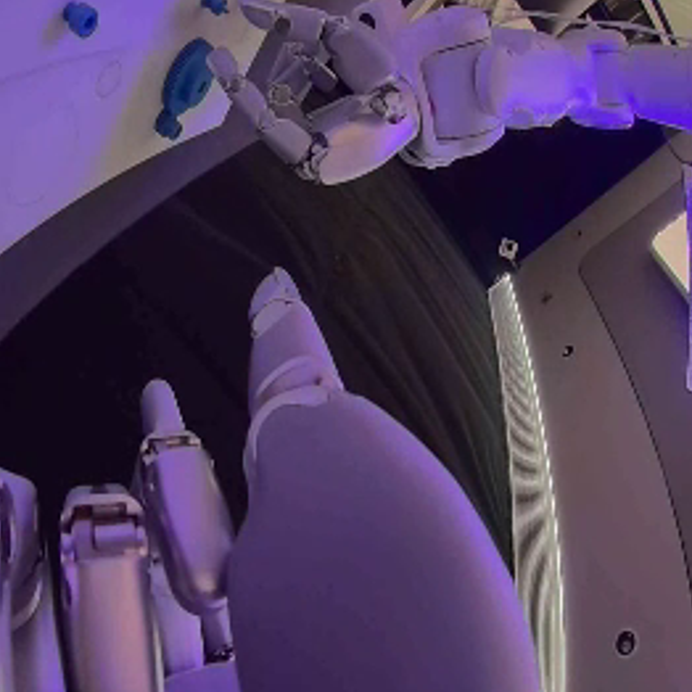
Find how much deeper point (463, 249) is than point (72, 101) in this image. Give it in centimetres. Leave out the unit. 285
how far apart point (463, 249) and the gear located at (186, 80)
Give it in centimetres. Leave out the unit. 302
Not the pixel distance, the real one: how far is point (72, 101) from point (492, 431), in centimetres? Leave out the unit. 206
What's the depth to point (363, 239), in centimetres? Leave out the unit. 153
